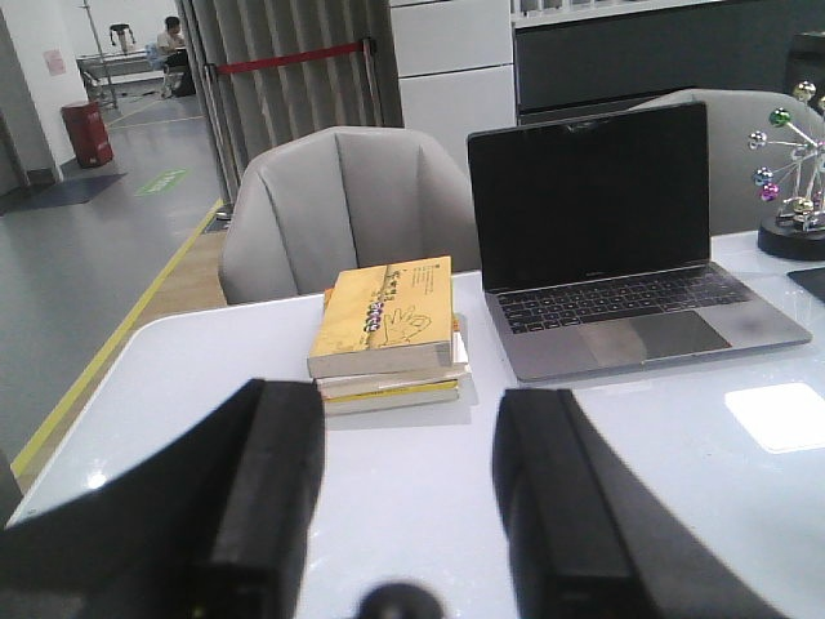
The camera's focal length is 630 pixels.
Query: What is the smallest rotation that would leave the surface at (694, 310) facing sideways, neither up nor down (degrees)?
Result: 89
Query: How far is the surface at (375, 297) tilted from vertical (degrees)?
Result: 87
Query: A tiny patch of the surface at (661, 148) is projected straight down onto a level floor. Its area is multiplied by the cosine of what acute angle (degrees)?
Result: 80
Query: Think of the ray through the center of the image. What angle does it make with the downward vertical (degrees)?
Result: 63
